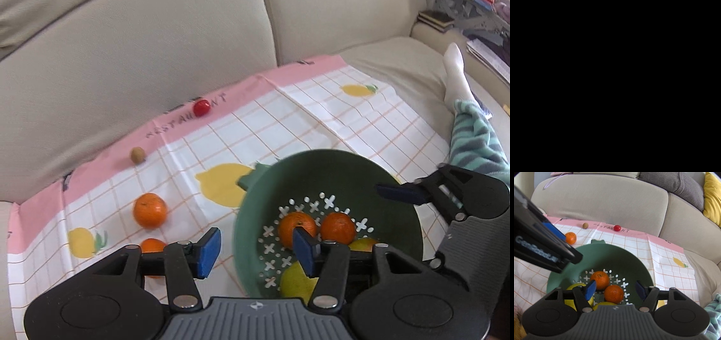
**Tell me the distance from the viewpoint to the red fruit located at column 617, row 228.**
about 41.5 centimeters

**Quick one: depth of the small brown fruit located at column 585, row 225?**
about 38.5 centimeters

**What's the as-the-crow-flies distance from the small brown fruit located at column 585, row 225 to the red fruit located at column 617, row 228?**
about 13.9 centimeters

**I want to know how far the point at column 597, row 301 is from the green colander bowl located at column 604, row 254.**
about 11.1 centimeters

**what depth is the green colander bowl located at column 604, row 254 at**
about 22.9 centimeters

